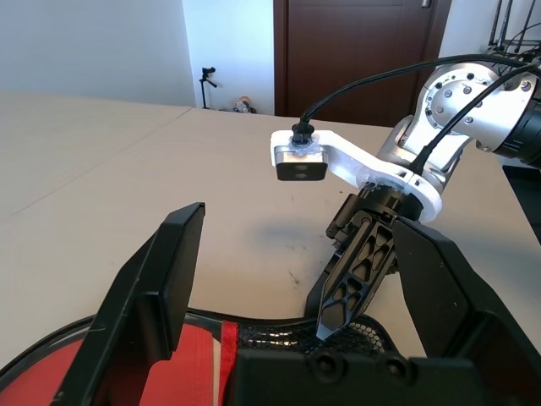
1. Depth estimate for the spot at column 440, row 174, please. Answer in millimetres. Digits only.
268
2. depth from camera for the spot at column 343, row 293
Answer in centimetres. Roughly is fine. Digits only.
22
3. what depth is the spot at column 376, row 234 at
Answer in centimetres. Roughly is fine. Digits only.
23
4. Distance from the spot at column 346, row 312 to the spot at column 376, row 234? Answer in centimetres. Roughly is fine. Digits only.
6
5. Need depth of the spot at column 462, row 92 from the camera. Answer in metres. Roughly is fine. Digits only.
0.24
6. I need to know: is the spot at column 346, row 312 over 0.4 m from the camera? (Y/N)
N.
